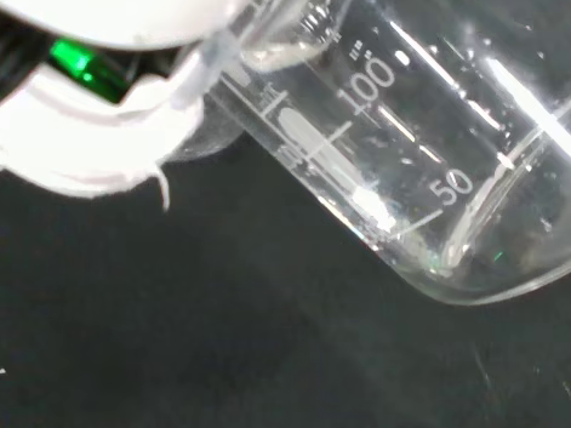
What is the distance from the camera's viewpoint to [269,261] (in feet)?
0.87

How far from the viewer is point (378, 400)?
266 millimetres

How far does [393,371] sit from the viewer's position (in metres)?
0.27

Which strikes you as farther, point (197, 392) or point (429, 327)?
point (429, 327)

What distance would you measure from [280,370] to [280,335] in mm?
12

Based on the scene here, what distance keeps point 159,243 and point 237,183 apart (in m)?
0.04

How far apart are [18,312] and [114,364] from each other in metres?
0.04

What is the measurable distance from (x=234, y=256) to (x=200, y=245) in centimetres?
1.3

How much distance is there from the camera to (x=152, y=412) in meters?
0.24

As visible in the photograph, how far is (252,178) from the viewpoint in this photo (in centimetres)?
27.1

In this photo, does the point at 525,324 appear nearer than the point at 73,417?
No

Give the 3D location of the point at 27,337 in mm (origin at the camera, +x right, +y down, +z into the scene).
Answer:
(-83, 40, 239)

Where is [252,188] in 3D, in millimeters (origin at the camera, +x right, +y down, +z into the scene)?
(-12, -9, 270)

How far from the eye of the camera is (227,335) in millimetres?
257

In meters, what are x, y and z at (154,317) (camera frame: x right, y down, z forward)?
(-0.045, 0.035, 0.251)

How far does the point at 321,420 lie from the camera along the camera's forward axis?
0.26 m

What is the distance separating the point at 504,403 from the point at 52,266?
172 millimetres

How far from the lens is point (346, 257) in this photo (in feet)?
0.90

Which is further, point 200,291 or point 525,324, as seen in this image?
point 525,324

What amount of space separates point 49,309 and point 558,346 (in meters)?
0.19

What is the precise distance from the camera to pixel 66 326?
0.798 ft
